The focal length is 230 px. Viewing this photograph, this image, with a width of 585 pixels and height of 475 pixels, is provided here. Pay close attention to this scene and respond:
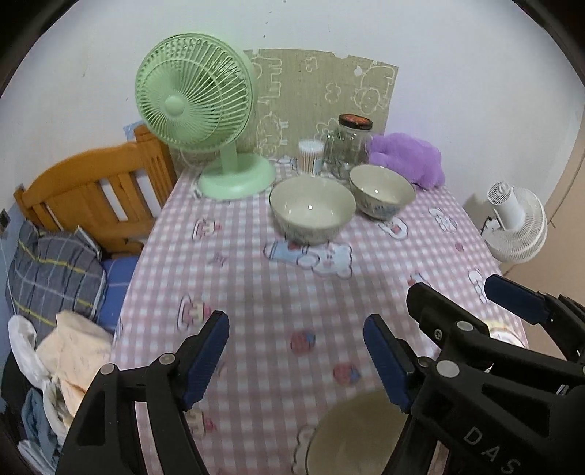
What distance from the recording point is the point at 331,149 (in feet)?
1.39

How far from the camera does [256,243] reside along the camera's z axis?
1.136 ft

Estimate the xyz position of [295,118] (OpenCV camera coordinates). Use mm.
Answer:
(1, -318, 454)

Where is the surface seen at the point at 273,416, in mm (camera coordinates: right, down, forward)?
(-23, 175, 197)

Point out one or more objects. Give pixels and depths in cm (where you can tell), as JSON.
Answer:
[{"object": "plain white wall", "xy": [438, 37]}, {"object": "blue plaid pillow", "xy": [51, 270]}, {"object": "desk", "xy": [255, 292], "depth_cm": 29.3}]

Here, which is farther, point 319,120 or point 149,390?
point 319,120

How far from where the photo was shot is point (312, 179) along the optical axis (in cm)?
35.1

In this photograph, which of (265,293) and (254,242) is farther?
(254,242)

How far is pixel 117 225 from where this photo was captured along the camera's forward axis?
0.62 meters

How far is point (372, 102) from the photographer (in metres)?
0.42

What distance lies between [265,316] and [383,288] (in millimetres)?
169

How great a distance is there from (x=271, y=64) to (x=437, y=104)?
0.42m

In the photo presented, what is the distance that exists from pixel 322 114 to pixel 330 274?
0.38 meters

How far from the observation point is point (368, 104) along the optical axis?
423mm

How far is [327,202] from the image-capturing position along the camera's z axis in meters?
0.35

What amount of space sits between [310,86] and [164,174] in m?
0.42

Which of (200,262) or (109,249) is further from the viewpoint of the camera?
(109,249)

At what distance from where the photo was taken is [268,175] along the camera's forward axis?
0.45 m
